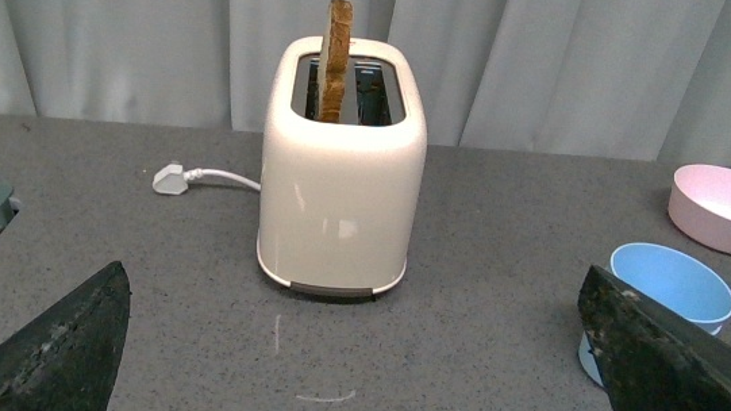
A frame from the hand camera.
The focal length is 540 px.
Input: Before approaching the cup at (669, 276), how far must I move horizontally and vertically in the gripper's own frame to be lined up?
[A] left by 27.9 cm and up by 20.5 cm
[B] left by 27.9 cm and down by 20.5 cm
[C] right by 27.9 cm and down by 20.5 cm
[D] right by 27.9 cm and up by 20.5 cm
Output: C
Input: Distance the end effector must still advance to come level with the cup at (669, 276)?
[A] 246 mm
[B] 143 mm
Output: A
